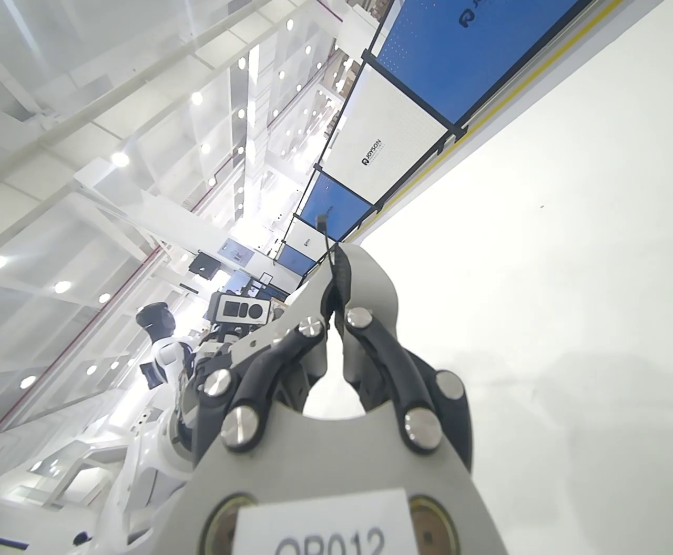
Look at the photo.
Q: Tell me: the surface at column 563, row 317 or the surface at column 175, row 256, which is nearer the camera? Answer in a sentence.
A: The surface at column 563, row 317 is closer.
Q: Tell me: the surface at column 613, row 282 or the surface at column 399, row 334, which is nearer the camera? Answer in a sentence.
A: The surface at column 613, row 282 is closer.
Q: Tell me: the surface at column 132, row 57 or the surface at column 159, row 152, which is nearer the camera? Answer in a sentence.
A: The surface at column 132, row 57 is closer.
Q: Can you estimate how far the surface at column 159, row 152 is from the surface at column 563, row 317? Tell me briefly.
A: Roughly 477 cm.
